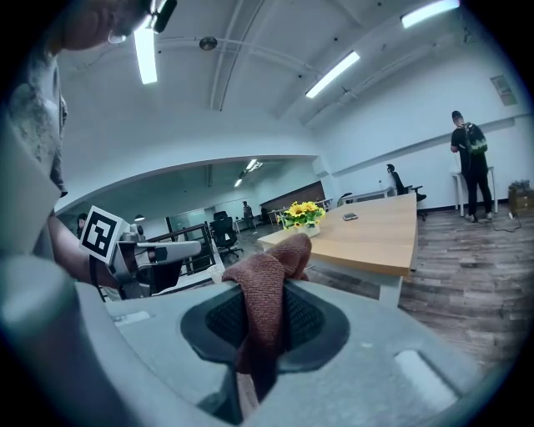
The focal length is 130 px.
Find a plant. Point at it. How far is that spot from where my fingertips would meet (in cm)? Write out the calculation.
Where the fingertips would meet: at (261, 273), depth ≈ 10.7 cm
Plant: at (306, 213), depth ≈ 55.2 cm
Forward = object depth − fingertip depth = 55.2 − 10.7 = 44.5 cm
Right of the fingertips ≈ 17.6 cm
Down from the fingertips ≈ -5.5 cm
Straight-line distance = √(forward² + right² + down²) = √(44.5² + 17.6² + (-5.5)²) = 48.2 cm
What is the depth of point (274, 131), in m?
2.84
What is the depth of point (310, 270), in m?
1.56
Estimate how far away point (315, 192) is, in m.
4.29
